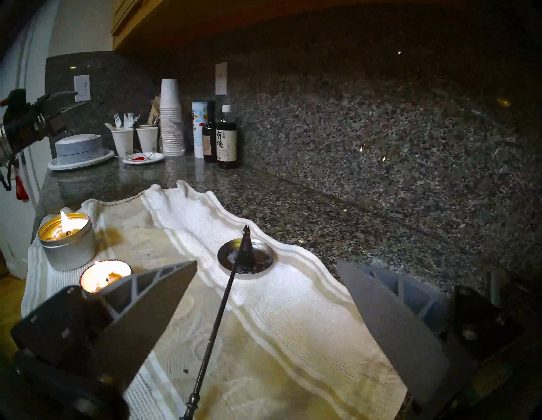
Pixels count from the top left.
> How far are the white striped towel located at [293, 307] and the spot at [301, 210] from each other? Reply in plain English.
The 3D distance between the white striped towel located at [293, 307] and the spot at [301, 210] comes to 26.4 centimetres.
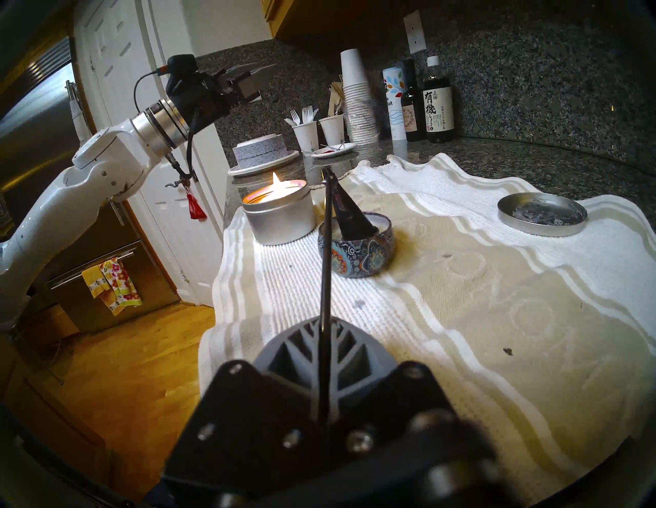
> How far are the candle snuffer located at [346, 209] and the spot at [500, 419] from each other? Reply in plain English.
The 3D distance between the candle snuffer located at [346, 209] and the spot at [500, 419] comes to 14.3 centimetres.
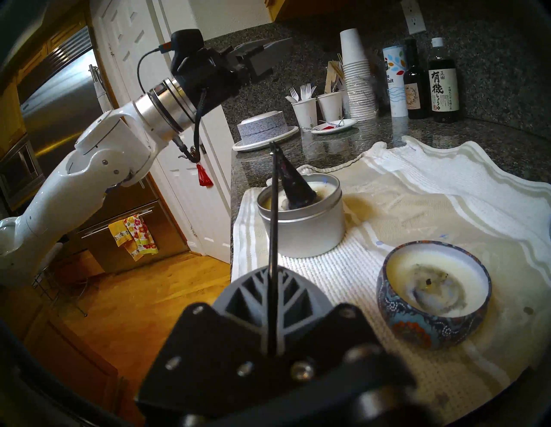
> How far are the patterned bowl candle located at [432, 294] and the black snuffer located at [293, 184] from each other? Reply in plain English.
The 3D distance between the patterned bowl candle located at [432, 294] and the black snuffer located at [293, 184] comes to 12.1 centimetres.
